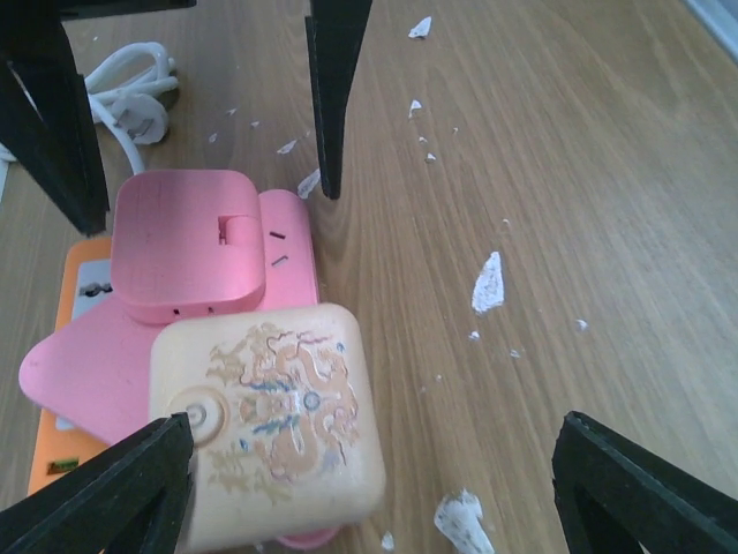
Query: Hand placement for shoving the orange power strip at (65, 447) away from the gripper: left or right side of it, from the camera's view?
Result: Right
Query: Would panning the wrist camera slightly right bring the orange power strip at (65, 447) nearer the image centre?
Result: No
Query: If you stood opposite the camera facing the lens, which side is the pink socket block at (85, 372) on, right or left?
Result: Right
